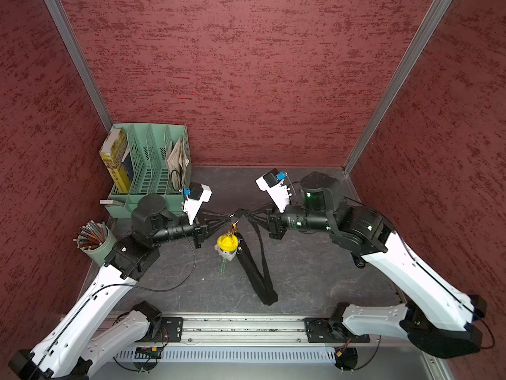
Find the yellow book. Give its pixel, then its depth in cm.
(113, 150), 93.4 cm
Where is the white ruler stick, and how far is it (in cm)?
(104, 201), 86.7 cm
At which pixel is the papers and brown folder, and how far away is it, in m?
(177, 161), 0.941 m
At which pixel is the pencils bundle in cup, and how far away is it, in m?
(91, 235), 0.827 m
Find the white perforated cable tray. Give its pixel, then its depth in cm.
(323, 353), 72.5 cm
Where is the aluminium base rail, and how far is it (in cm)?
(142, 330), 61.7 cm
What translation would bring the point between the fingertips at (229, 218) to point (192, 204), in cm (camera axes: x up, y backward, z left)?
4.2, 7.2, 8.5
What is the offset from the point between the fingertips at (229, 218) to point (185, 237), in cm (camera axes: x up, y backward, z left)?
-3.9, 4.6, 10.5
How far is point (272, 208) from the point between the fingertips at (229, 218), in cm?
12.6
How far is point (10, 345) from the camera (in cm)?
59.4
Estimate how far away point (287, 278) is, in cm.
86.6
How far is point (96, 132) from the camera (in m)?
0.974
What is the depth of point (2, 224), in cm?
57.0
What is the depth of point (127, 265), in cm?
45.5
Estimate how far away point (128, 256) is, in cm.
46.2
